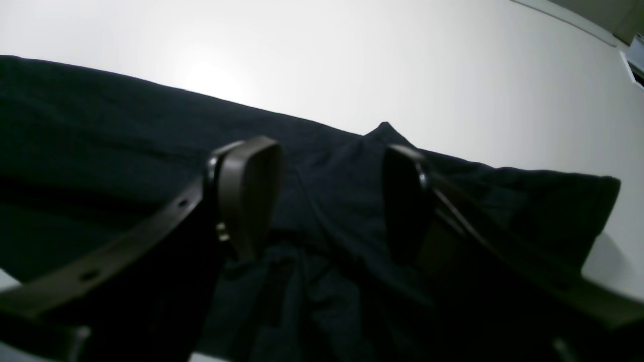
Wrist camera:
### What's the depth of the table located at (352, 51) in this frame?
12.6 inches

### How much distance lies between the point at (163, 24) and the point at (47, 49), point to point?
4.5 inches

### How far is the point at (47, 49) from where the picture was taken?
10.9 inches

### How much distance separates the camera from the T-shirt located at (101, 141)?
9.1 inches

